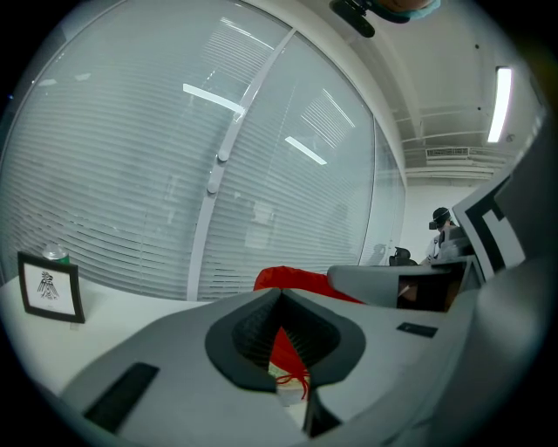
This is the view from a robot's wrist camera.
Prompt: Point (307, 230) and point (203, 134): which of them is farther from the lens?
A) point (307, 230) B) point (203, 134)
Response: A

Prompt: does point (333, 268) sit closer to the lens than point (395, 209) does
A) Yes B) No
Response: A

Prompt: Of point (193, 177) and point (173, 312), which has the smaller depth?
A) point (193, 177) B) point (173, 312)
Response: B

